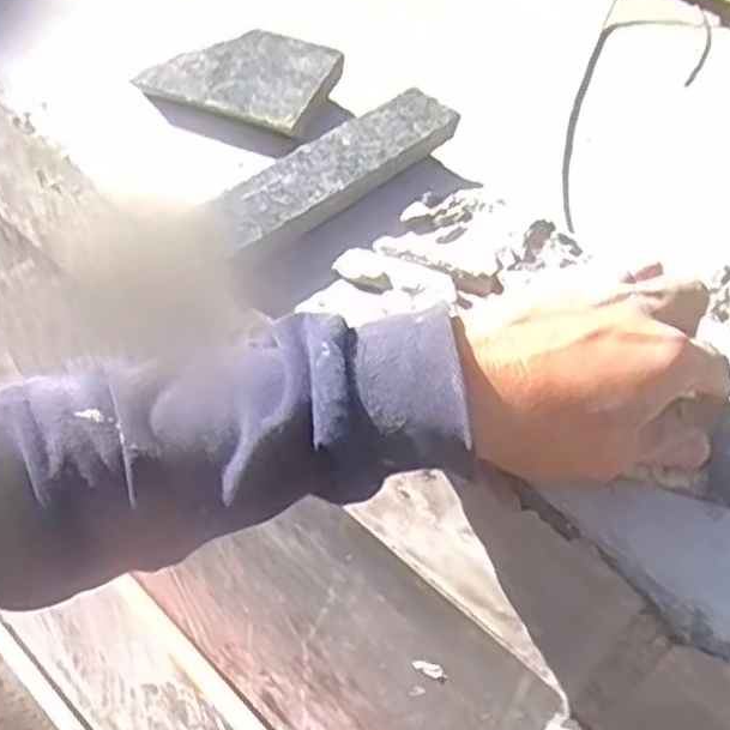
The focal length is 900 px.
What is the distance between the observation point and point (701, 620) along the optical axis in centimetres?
34.5

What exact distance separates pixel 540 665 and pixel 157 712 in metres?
0.769

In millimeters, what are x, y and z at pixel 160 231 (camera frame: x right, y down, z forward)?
(-117, -76, 513)

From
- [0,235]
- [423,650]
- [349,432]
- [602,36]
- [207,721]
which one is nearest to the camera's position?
[349,432]

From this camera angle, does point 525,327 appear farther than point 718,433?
No

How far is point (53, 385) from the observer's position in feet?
1.156

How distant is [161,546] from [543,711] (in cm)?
23.0

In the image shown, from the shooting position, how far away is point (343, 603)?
565 millimetres

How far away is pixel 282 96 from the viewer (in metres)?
0.509

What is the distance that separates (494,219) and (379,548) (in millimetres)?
188

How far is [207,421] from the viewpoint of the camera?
330mm

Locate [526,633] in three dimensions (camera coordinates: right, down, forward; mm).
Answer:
(76, 127, 431)

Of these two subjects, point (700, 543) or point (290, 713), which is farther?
point (290, 713)

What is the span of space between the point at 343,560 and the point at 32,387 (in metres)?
0.240

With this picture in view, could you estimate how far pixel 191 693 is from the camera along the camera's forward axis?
93.3cm

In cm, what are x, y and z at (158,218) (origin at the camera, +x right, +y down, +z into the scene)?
(-11.6, -8.2, 50.5)

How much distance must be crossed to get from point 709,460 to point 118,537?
244mm

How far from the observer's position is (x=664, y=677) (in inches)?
14.49

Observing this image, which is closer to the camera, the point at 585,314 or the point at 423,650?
the point at 585,314

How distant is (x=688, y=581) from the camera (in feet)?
1.179

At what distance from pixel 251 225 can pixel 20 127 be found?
18.5 cm

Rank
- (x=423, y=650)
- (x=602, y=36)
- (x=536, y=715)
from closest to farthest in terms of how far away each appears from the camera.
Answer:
(x=536, y=715)
(x=423, y=650)
(x=602, y=36)

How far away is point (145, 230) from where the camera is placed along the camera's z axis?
51.6 centimetres
